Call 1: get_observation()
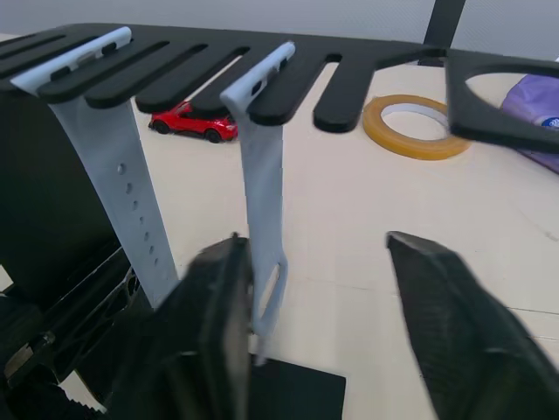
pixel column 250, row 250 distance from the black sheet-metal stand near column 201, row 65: 2in
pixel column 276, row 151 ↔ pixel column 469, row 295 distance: 2in
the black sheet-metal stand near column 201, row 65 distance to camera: 3in
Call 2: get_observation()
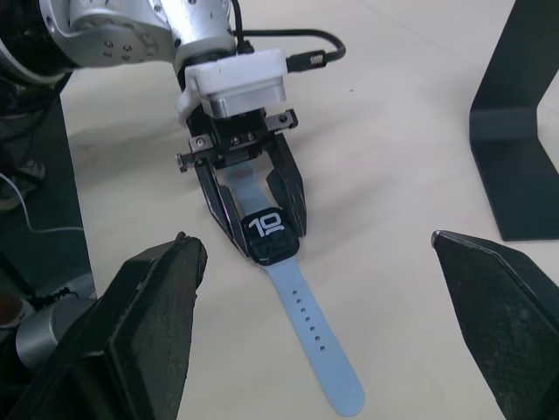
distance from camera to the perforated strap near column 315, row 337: 8in
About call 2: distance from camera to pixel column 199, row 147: 9in
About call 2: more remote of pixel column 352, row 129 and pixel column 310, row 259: pixel column 352, row 129
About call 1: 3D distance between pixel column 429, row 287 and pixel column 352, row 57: 2in
